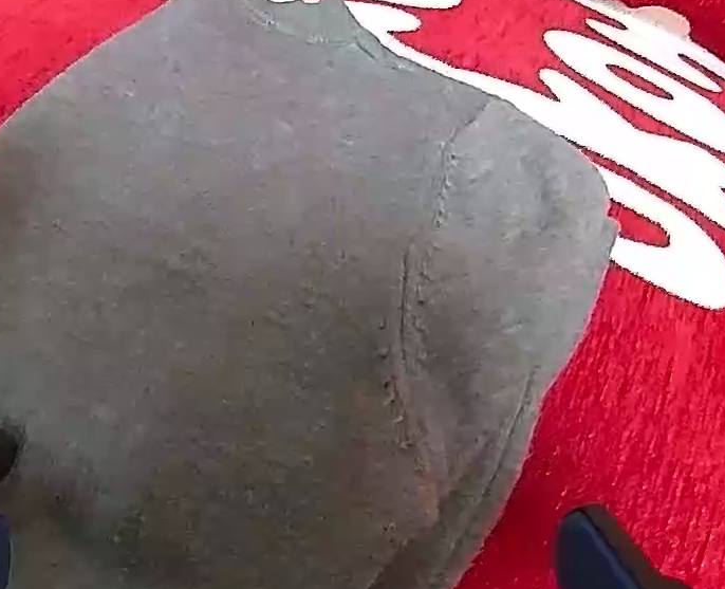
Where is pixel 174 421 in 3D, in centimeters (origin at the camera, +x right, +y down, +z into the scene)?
(-5.1, 3.5, 17.0)

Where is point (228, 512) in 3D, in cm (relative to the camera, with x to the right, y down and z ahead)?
(-3.4, 5.6, 15.9)

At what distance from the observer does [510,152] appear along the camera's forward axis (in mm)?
250

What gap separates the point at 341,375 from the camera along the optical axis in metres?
0.18

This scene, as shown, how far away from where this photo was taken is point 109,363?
17.6cm

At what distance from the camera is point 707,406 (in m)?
0.23

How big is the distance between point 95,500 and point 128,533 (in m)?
0.01

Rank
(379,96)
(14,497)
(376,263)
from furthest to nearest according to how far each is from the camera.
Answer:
(379,96), (376,263), (14,497)

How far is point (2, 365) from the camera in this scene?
6.74 inches

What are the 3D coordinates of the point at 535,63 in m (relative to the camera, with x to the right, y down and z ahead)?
(0.100, -0.130, 0.345)

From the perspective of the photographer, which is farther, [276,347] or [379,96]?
[379,96]

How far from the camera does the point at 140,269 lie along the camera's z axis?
19.4 centimetres

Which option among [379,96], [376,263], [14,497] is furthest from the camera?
[379,96]

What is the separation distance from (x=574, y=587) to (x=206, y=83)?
0.757 feet

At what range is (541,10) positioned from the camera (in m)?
0.39

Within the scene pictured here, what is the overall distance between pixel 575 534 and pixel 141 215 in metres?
0.16

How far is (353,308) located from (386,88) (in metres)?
0.12

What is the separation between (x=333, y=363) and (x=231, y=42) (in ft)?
0.56

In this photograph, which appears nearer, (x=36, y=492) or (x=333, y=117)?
(x=36, y=492)

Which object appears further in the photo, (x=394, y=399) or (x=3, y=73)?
(x=3, y=73)

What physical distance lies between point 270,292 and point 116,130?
0.308 feet

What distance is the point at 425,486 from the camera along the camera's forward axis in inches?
6.70

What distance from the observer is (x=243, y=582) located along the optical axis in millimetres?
151
